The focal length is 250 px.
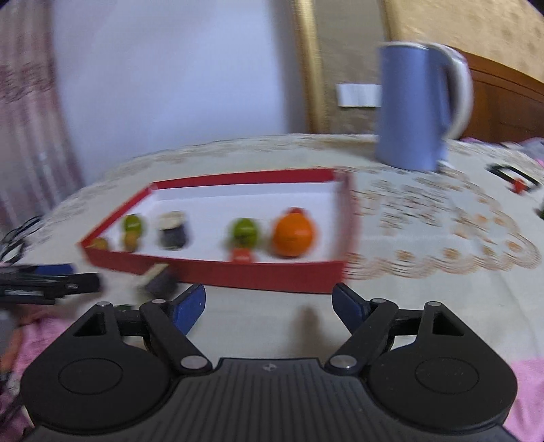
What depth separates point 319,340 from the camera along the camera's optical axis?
160mm

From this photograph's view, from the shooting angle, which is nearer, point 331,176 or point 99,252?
point 99,252

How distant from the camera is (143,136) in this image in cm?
102.6

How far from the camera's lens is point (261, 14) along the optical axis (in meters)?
0.748

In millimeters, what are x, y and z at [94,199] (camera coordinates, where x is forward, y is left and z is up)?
(511, 427, 67)

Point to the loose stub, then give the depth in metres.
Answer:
[158, 281], 0.196 metres

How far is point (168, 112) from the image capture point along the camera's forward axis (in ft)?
3.188

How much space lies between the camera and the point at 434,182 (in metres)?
0.341

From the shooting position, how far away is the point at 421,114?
0.339 metres

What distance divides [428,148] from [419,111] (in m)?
0.065

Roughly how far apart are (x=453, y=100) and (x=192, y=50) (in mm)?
973

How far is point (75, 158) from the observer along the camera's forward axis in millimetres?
1077

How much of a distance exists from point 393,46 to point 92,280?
0.532m

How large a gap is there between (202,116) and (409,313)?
108.3 centimetres

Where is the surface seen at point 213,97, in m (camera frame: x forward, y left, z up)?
(0.940, 0.233, 0.540)

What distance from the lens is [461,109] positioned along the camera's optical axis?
280mm

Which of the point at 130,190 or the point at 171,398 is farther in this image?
the point at 130,190

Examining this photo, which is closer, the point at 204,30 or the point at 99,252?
the point at 99,252

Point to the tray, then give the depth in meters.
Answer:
(238, 275), 0.202 meters
